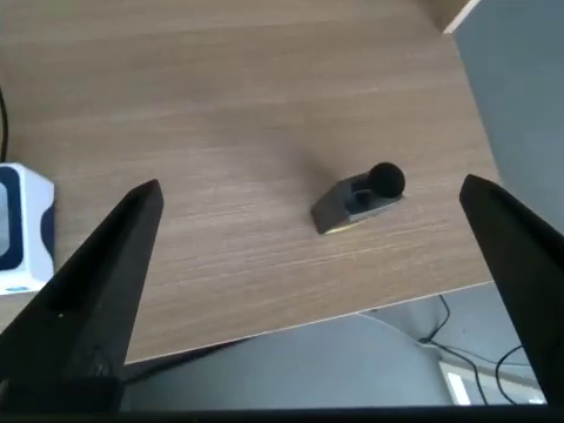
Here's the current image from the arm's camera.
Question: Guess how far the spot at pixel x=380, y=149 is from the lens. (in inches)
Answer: 18.4

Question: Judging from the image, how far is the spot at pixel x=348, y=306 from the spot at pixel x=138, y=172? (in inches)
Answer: 10.6

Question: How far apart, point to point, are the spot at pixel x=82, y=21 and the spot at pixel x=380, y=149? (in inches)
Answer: 14.7

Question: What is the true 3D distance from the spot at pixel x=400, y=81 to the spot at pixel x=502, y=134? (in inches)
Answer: 44.8

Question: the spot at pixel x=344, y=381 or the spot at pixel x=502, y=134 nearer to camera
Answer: spot at pixel x=344, y=381

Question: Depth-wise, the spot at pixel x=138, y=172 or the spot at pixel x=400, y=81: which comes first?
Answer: spot at pixel x=138, y=172

